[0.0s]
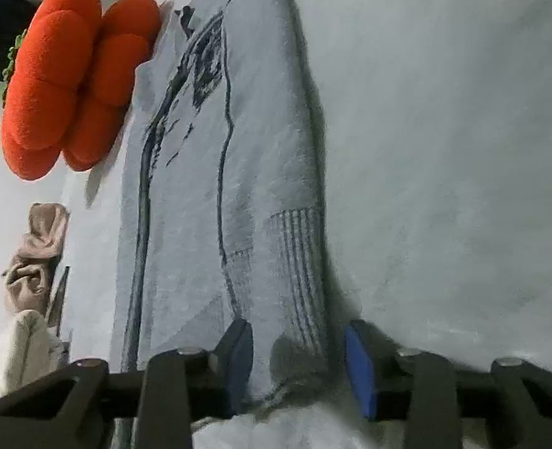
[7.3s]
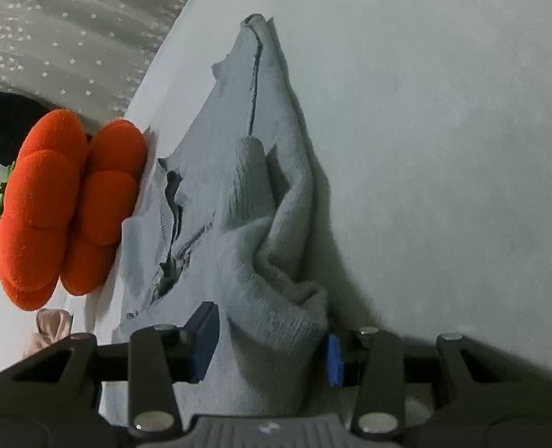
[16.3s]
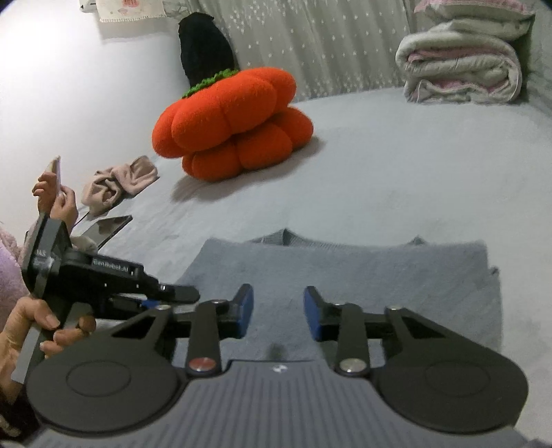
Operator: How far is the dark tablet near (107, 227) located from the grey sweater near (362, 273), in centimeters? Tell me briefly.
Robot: Somewhere around 63.2 centimetres.
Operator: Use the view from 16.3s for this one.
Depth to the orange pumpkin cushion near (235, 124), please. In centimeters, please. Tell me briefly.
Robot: Roughly 47.3 centimetres.
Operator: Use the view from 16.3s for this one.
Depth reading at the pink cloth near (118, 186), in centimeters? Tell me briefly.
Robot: Estimated at 75.1 centimetres.
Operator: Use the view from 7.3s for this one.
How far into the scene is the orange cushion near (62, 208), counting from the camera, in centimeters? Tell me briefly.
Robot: About 51.4 centimetres from the camera.
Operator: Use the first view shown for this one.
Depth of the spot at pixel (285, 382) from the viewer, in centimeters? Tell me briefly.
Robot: Approximately 14.2 centimetres.
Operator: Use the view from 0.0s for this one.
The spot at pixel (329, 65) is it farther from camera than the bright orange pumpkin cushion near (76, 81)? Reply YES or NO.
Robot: NO
